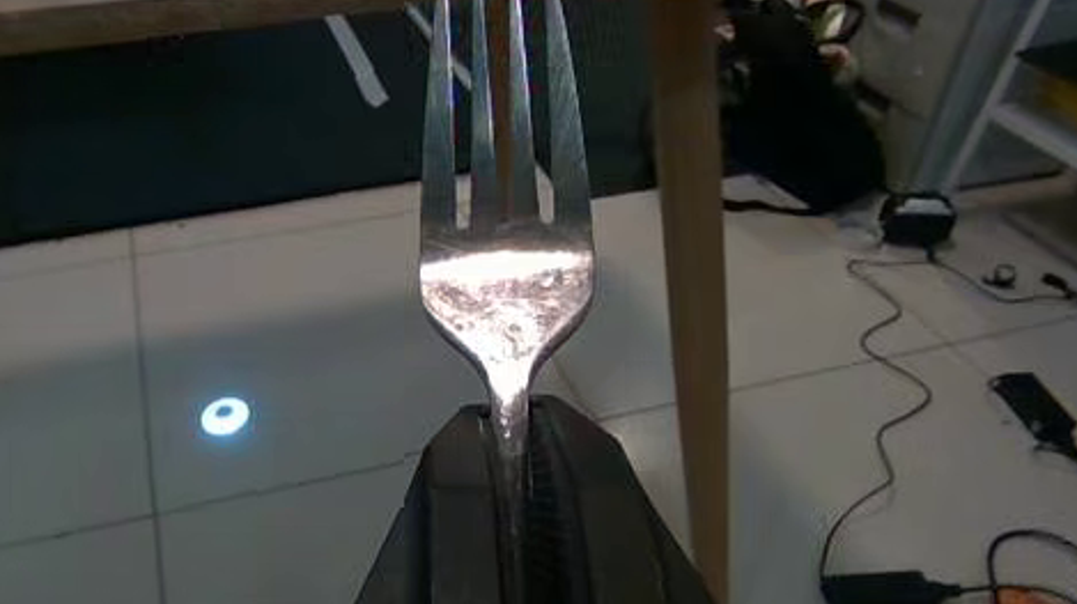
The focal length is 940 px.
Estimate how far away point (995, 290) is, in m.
1.441
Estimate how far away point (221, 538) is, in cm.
105.6
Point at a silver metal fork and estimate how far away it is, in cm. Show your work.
Pixel: (504, 276)
Opposite edges: (421, 238), (591, 238)
Span in pixels = 591 - 421 = 170 px
True span ≈ 2.3 cm
Depth = focal length × true span / span in pixels = 940 × 2.3 / 170 = 12.7 cm
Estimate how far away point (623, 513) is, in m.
0.083
